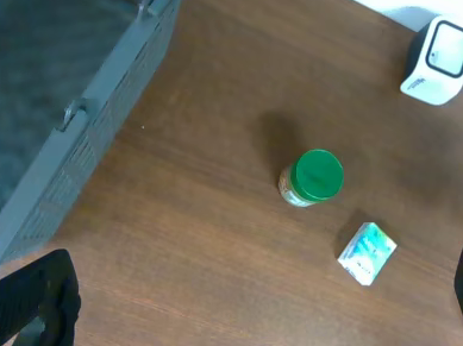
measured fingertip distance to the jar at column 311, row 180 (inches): 16.1
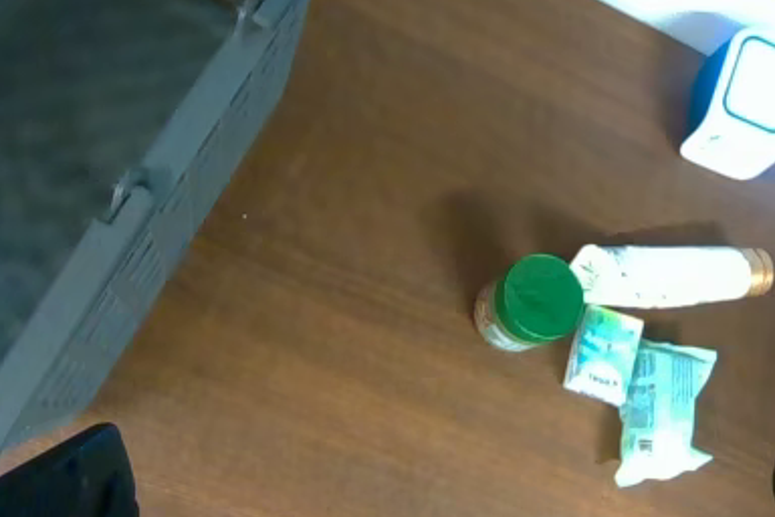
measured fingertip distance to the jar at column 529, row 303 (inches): 16.2
